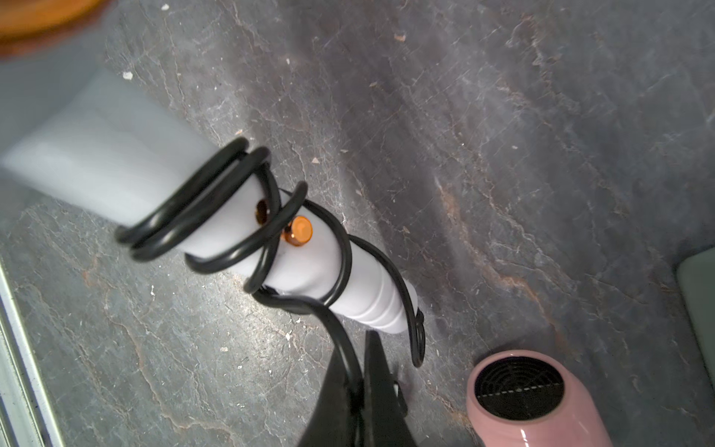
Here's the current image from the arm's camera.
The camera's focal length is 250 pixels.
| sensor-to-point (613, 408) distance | 203 mm |
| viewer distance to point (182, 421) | 212 mm |
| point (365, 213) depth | 201 mm |
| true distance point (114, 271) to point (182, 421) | 131 mm |
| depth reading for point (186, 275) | 206 mm |
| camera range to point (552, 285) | 200 mm |
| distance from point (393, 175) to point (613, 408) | 252 mm |
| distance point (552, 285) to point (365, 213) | 160 mm |
